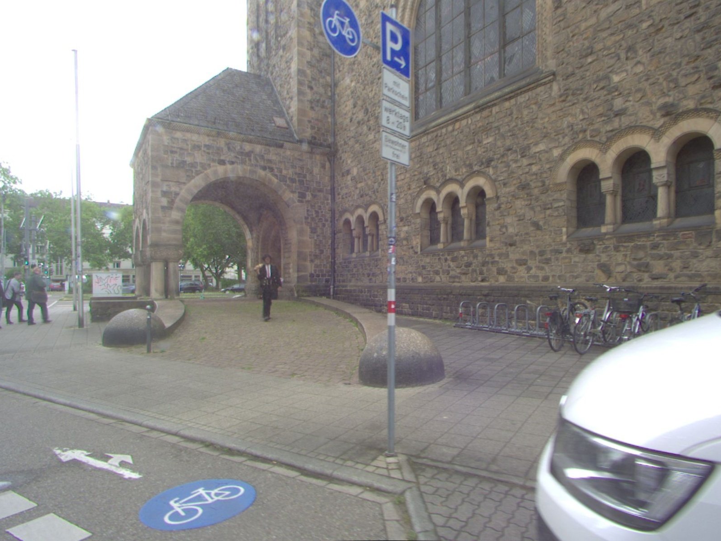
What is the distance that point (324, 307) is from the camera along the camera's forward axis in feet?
52.2

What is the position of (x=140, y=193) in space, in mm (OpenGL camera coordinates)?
(-9252, 3133, -19361)

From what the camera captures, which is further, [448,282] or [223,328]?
[448,282]

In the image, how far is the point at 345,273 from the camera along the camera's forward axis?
1863cm

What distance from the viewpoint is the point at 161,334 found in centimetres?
1052

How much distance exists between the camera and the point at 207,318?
13294 mm

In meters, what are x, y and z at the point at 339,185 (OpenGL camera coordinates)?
(-0.87, 3.50, -19.14)

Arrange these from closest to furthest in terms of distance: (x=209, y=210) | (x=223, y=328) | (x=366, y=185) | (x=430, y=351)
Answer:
(x=430, y=351) < (x=223, y=328) < (x=366, y=185) < (x=209, y=210)

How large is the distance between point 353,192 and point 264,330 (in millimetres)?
8457

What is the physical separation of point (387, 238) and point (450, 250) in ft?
11.2

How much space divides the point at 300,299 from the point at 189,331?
7.20 meters

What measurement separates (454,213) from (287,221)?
329 inches

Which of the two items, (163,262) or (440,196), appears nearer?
(440,196)

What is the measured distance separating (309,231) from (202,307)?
5.50m

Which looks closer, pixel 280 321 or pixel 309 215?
pixel 280 321

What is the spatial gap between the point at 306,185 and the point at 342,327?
29.4ft

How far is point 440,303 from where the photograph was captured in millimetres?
13250

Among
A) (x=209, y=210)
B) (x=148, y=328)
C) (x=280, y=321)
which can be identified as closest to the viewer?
(x=148, y=328)

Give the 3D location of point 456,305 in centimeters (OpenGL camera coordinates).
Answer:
(279, -98, -1263)

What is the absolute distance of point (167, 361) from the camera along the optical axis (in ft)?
27.2

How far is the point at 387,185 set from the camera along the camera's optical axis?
1605 centimetres

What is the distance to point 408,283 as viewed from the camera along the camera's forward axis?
14.8m

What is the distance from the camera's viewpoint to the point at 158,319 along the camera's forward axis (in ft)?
35.0
